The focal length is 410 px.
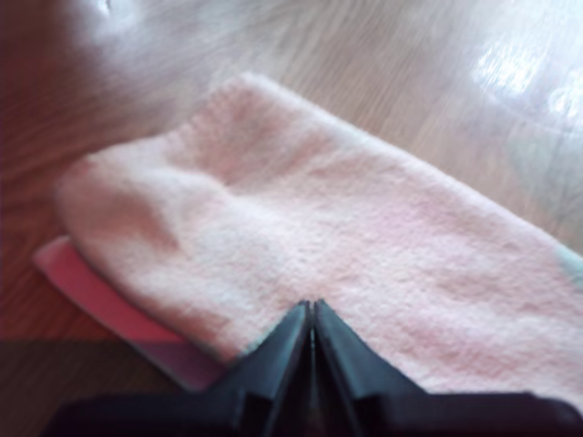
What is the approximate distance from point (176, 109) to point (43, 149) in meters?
0.06

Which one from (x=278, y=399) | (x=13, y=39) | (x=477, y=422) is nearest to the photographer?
(x=477, y=422)

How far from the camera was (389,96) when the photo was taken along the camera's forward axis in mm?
246

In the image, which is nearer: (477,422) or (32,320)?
(477,422)

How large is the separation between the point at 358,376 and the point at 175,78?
7.30 inches

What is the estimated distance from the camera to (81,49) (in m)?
0.21

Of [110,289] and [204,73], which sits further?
[204,73]

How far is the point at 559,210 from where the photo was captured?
210 mm

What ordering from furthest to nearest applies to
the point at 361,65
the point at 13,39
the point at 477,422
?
1. the point at 361,65
2. the point at 13,39
3. the point at 477,422

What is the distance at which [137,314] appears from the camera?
0.436ft

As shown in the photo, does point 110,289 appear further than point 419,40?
No

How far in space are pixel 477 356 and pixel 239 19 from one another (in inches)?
9.46

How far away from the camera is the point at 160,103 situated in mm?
201

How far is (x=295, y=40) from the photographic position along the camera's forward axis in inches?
10.45

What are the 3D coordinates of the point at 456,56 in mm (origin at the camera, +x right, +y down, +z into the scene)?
(113, -118, 294)

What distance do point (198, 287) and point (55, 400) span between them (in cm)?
4.9

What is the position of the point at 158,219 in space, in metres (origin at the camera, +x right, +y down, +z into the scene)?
(-0.048, -0.001, 0.142)

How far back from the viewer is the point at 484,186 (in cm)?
21.1

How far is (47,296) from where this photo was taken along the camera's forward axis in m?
0.13

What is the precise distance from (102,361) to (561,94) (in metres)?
0.32

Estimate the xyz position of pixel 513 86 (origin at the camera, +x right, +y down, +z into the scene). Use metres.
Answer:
(0.147, -0.093, 0.283)

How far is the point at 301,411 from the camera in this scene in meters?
0.11
